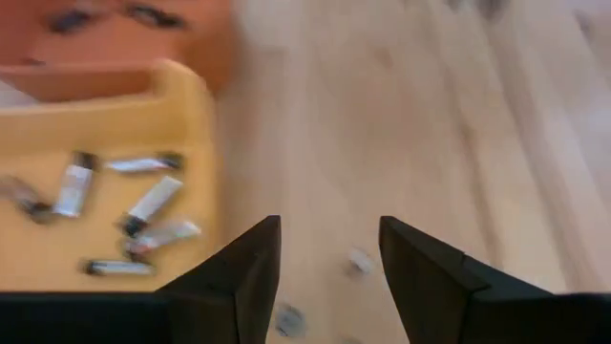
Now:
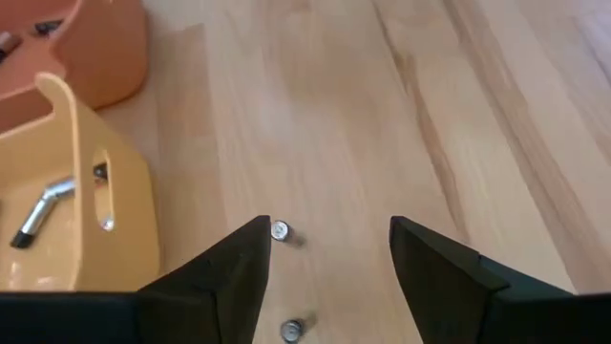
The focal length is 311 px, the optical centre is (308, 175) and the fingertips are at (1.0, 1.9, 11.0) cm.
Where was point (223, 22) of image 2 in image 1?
[307, 51]
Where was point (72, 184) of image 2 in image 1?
[155, 162]
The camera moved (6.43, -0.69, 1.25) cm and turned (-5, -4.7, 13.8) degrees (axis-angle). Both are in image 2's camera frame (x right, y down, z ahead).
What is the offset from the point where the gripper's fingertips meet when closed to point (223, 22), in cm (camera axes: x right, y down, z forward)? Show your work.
Same point in image 1: (307, 51)
Lens distortion: small
Without the rotation = (307, 51) rotated by (5, 4.7, -13.8) degrees = (299, 20)
Disparity in x = 299 - 223 = 76 px
Pixels from centre = 299 - 308 = -9 px
Depth = (focal length · move right - pixels from centre · move ahead) / disparity = (311 · 6.43 - (-9) · 1.25) / 76 = (1999.73 - (-11.25)) / 76 = 2010.98 / 76 = 26.5 cm
Right of the camera = (x - centre x) · depth / focal length = (223 - 308) · 26.5 / 311 = -7.2 cm
Down from the camera = (y - centre y) · depth / focal length = (22 - 175) · 26.5 / 311 = -13.0 cm
Offset = (right, down, depth) - fingertips = (-7.2, -13.0, 26.5) - (1.0, 1.9, 11.0) = (-8.2, -14.9, 15.5) cm
Between the fingers? no
